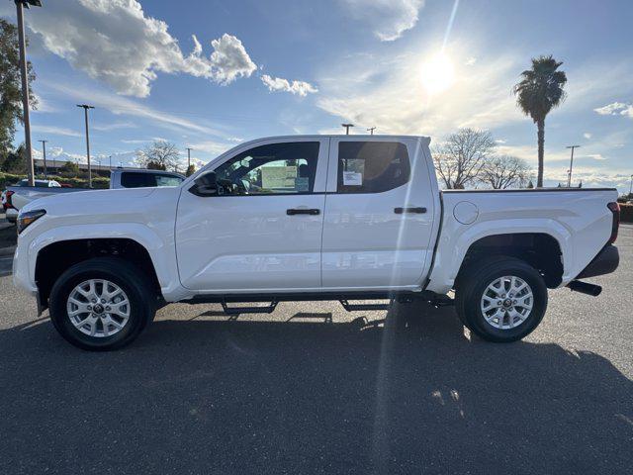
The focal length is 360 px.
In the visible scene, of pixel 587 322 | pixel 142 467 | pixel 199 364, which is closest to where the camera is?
pixel 142 467

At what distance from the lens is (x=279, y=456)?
2160 millimetres

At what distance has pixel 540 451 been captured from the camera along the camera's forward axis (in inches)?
87.4

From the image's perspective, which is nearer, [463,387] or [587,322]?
[463,387]

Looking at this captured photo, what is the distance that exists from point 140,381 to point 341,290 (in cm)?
190

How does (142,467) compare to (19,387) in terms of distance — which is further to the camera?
(19,387)

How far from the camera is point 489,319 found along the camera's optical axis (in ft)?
12.0

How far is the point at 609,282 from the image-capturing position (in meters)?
6.25

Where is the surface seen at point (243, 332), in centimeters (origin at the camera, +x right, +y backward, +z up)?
(-79, -397, -103)

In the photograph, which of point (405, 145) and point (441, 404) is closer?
point (441, 404)

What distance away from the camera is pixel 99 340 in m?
3.46

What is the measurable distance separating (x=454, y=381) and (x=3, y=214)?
2197 cm

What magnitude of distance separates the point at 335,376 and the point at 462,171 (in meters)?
42.9

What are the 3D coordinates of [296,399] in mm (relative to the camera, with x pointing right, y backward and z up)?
(-151, -2721, -1206)

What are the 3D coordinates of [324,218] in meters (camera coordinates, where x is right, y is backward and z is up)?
(0.08, -3.38, 0.18)

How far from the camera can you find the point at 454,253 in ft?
11.6

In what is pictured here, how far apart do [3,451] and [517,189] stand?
14.8 ft

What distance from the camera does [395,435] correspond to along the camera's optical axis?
234cm

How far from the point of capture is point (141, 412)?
101 inches

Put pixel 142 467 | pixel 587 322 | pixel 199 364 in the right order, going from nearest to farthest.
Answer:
pixel 142 467
pixel 199 364
pixel 587 322

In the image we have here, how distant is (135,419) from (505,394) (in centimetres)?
272

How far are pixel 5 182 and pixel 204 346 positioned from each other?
1801 inches

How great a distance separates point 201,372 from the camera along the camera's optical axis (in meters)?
3.12
